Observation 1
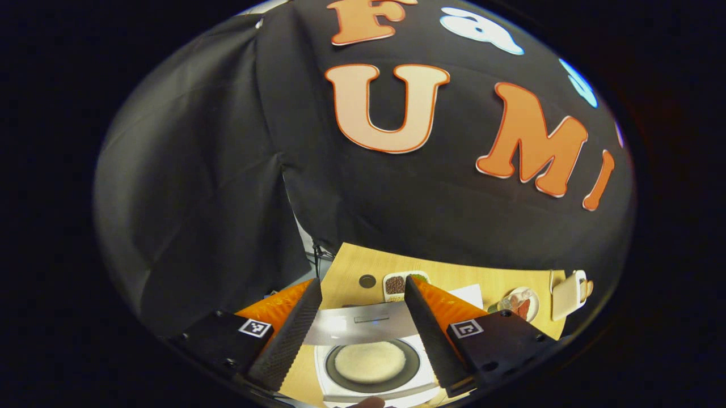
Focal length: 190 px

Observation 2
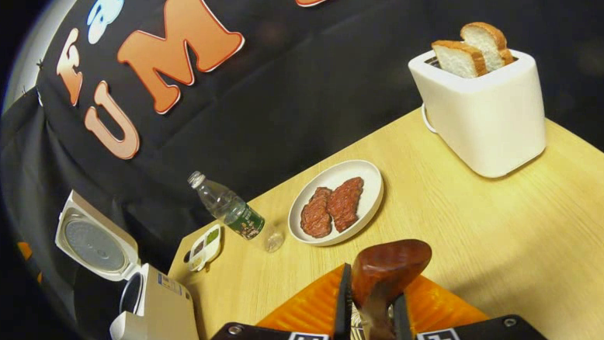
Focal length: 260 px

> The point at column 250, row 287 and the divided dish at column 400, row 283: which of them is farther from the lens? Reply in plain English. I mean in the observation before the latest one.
The point at column 250, row 287 is farther.
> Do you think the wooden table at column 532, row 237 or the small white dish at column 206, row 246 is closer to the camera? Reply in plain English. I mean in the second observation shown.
The wooden table is nearer the lens.
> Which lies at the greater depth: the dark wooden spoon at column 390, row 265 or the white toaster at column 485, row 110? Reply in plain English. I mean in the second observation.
The white toaster sits farther back.
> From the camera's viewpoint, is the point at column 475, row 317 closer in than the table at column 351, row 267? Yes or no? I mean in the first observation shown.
yes
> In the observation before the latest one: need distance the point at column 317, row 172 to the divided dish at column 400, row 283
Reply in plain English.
I get 537 mm.
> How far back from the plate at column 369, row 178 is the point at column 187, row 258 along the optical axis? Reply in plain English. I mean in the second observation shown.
I'd say 284 mm.
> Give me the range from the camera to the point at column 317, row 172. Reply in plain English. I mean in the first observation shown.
Depth: 670 mm.
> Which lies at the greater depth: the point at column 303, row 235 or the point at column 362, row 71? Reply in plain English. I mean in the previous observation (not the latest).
Farther: the point at column 303, row 235
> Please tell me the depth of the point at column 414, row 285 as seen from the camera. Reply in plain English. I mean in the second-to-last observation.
About 123 mm from the camera.
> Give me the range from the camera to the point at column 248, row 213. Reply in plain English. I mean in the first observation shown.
The camera is 596 mm from the point at column 248, row 213.
